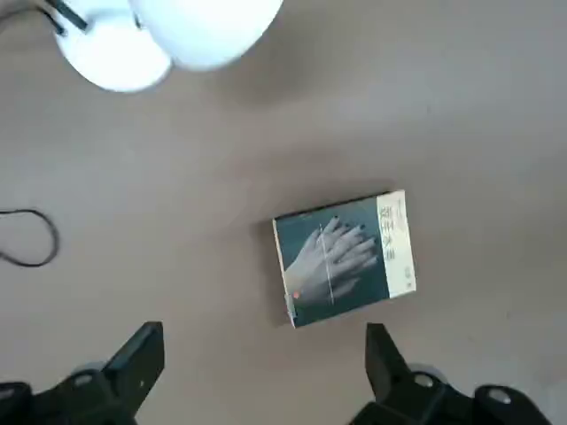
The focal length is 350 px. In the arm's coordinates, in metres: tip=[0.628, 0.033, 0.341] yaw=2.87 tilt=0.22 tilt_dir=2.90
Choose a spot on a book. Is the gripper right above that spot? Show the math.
Book: at (344, 258)
Spot straight below the gripper: (231, 224)
Error right in the picture ≈ 0.162 m
Error up in the picture ≈ -0.053 m
Picture right, in the arm's axes = (cos(yaw), sin(yaw)) = (cos(2.87), sin(2.87)) = (-0.963, 0.268)
Picture up, in the arm's axes = (-sin(yaw), cos(yaw)) = (-0.268, -0.963)
Move = error right × picture right + error up × picture up = 0.162 × (-0.963, 0.268) + (-0.053) × (-0.268, -0.963) = (-0.142, 0.094) m
New position = tip + move = (0.628, 0.033) + (-0.142, 0.094) = (0.486, 0.127) m
Distance to move = √((-0.142)² + 0.094²) = 0.170 m
Lined up (within 0.02 m)? 0.170 ≥ 0.02, so no
